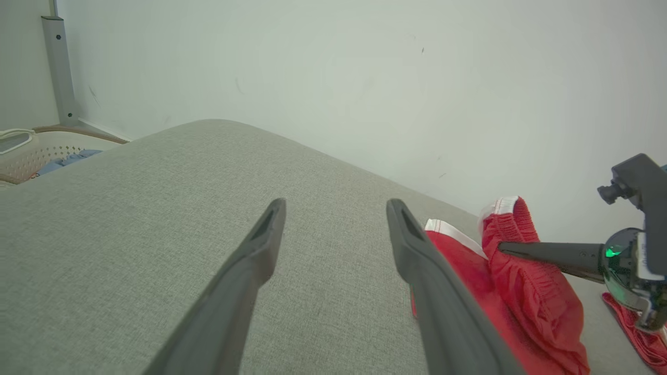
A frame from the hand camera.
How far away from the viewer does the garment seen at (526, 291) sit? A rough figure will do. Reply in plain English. Estimated at 214 mm.
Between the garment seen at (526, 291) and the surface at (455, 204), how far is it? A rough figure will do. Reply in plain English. My estimate is 460 mm.
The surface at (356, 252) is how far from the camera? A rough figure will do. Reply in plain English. Estimated at 265 mm.
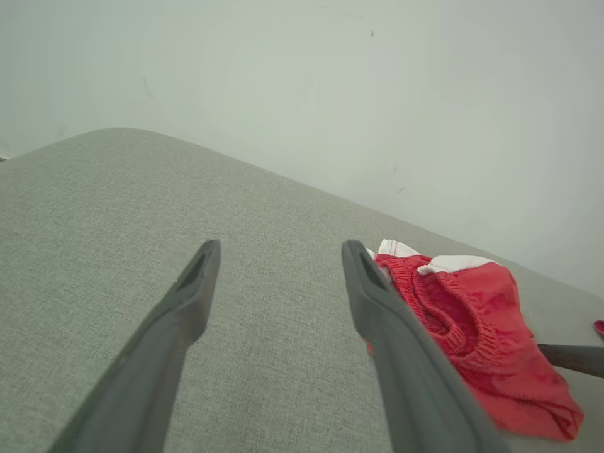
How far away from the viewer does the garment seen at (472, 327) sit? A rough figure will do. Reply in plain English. Estimated at 244 mm.
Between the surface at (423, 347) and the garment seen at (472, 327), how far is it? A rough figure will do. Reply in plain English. My estimate is 212 mm.
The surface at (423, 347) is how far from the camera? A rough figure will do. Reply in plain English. Estimated at 67 mm.
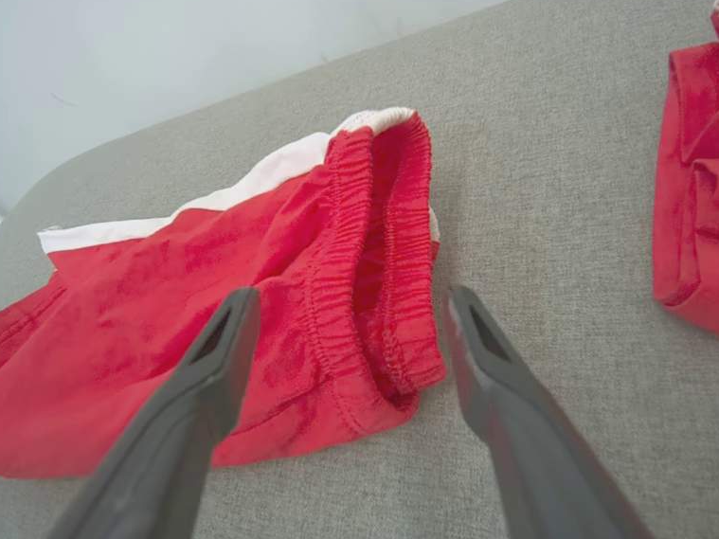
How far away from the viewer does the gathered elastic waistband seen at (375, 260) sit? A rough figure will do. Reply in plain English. Estimated at 170 mm.
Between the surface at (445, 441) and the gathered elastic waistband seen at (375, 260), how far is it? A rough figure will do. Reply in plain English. My estimate is 67 mm.
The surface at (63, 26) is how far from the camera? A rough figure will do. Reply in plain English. Estimated at 596 mm.
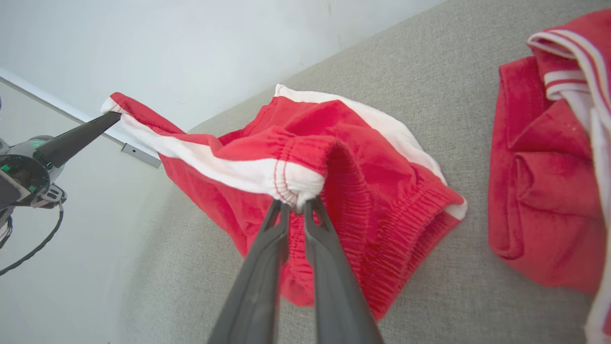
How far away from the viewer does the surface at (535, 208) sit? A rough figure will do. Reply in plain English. Estimated at 101 mm.
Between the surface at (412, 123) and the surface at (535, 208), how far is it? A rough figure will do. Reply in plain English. My estimate is 96 mm.
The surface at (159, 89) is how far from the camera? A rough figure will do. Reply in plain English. Estimated at 704 mm.
